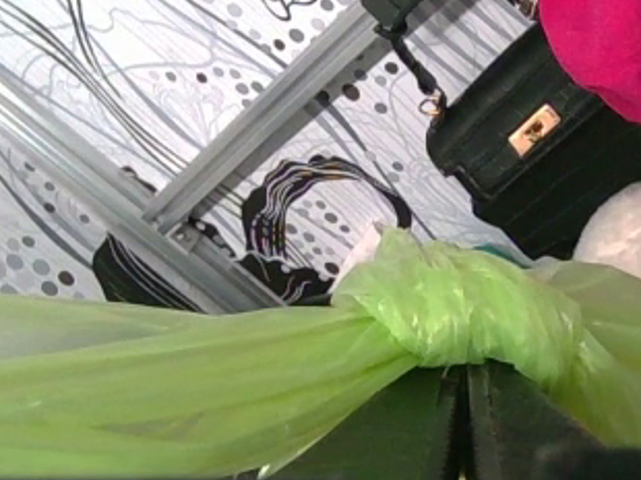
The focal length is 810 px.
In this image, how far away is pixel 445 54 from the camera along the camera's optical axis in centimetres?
62.9

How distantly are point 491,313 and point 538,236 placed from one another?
514 mm

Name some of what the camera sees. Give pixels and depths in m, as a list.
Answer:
- knot (462, 303): 0.123 m

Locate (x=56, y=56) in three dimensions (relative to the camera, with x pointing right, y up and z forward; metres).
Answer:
(-0.236, 0.167, 0.777)

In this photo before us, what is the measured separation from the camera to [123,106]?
789mm

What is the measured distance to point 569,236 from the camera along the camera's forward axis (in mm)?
607

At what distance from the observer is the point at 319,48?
2.137ft

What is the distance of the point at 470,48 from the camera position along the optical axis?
0.619 metres

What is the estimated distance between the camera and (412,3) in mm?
559

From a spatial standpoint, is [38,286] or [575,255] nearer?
[575,255]

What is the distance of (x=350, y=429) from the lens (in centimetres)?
9.3

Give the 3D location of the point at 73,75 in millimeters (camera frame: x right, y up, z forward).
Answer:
(-224, 152, 785)

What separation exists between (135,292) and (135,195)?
0.097m

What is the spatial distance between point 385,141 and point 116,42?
0.252m

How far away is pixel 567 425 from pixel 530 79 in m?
0.487

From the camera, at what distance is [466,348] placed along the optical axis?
0.393 feet

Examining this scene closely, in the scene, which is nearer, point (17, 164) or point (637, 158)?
point (637, 158)
